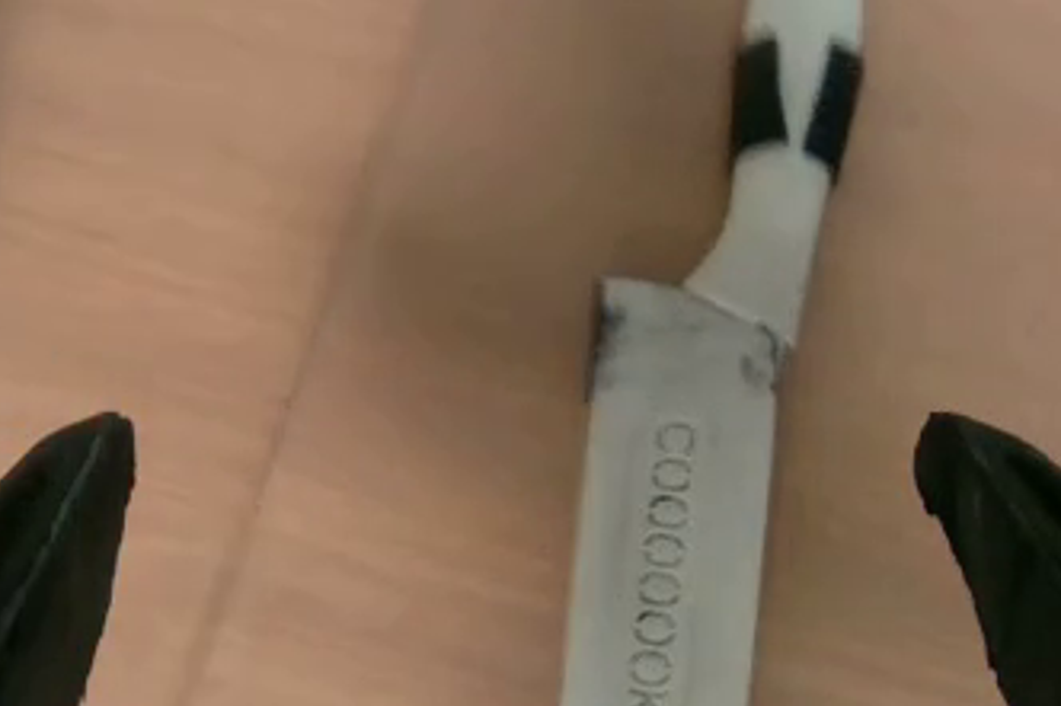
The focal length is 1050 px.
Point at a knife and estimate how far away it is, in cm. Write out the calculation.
Location: (691, 340)
Edge pixels: (592, 417), (772, 448)
Span in the image = sqrt((772 - 592)**2 + (448 - 417)**2) = 183 px
Actual span ~ 4.3 cm
Distance = focal length * actual span / span in the image = 1050 * 4.3 / 183 = 24.7 cm
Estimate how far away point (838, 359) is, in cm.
26.2
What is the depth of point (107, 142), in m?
0.293
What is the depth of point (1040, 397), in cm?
25.6
